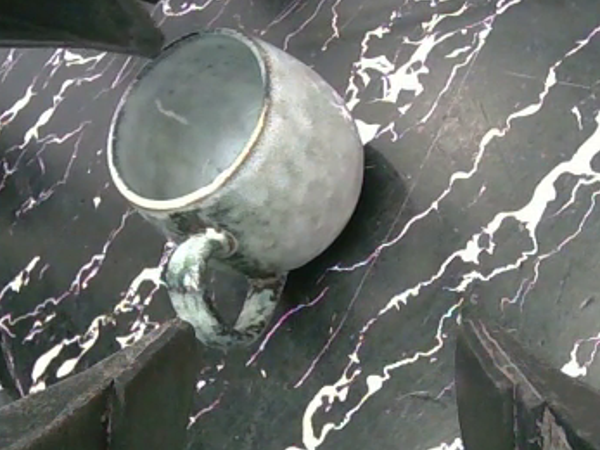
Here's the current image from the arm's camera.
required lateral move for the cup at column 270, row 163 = left
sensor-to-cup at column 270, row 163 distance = 25.3 centimetres
